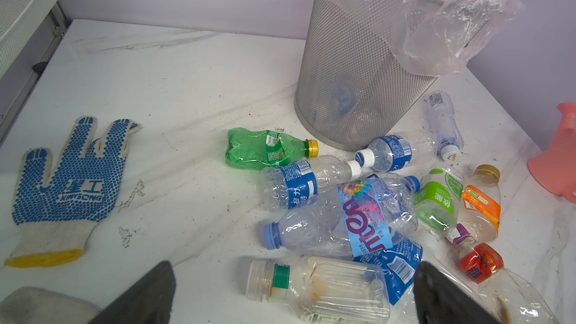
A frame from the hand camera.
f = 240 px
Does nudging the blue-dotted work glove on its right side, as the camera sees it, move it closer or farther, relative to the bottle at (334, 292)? Farther.
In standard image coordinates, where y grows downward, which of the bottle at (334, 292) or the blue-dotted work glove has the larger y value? The bottle.
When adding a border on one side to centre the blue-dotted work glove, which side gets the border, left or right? Left.
